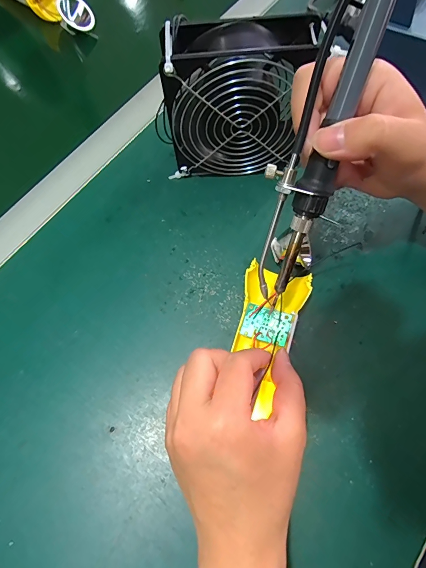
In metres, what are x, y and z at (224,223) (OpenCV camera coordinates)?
(0.011, -0.058, 0.315)

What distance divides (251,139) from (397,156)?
14.8 centimetres

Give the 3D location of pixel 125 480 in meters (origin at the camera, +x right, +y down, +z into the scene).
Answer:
(-0.065, 0.146, 0.244)

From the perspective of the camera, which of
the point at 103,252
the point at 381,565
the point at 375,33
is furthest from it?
the point at 103,252

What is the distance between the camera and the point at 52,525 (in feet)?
0.77

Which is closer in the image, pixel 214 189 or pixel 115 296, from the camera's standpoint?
pixel 115 296

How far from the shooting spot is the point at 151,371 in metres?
0.27

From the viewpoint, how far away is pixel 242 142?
0.29 metres

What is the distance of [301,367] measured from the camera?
0.879 ft

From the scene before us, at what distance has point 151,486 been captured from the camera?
0.24 m

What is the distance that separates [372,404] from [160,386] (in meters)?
0.17

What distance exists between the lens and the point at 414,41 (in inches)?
11.75

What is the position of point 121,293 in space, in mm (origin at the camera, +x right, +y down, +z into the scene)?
(-82, 8, 295)

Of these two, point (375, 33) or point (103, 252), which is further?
point (103, 252)

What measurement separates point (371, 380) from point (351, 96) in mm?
201

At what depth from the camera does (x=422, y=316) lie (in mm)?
275

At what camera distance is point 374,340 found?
0.882ft

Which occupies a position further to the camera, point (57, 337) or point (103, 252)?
point (103, 252)

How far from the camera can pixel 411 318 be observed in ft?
0.90

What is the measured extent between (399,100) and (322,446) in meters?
0.23

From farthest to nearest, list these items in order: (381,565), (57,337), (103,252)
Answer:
1. (103,252)
2. (57,337)
3. (381,565)

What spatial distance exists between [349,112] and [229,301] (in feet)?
0.55

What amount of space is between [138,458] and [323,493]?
0.14 meters
